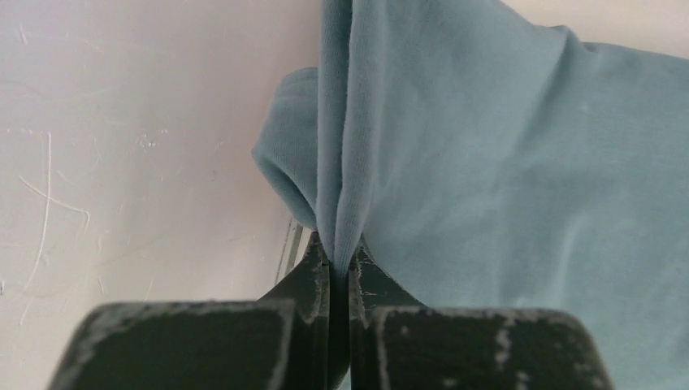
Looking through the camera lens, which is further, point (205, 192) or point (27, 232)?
point (205, 192)

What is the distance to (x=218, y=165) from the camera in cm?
30.0

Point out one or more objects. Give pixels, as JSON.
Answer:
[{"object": "grey-blue t-shirt", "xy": [487, 154]}]

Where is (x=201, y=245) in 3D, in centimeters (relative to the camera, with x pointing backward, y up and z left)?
(-30.8, -4.5, 12.9)

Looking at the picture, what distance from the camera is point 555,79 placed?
0.222 metres

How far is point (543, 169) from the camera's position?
23.2 centimetres

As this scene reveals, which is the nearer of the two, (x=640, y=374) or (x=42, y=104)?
(x=42, y=104)

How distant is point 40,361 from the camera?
0.720 feet

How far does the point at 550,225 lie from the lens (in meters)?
0.235

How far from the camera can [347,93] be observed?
4.23 inches

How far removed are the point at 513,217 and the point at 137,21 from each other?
270mm

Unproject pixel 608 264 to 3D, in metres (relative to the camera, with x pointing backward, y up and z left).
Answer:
(-0.235, -0.047, -0.178)

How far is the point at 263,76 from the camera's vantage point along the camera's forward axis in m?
0.317

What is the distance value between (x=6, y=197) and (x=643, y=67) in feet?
1.258

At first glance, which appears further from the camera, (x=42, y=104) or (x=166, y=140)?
(x=166, y=140)

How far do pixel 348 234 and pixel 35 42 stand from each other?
194 mm

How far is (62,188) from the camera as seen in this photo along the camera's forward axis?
0.669ft

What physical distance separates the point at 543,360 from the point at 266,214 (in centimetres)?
35.7
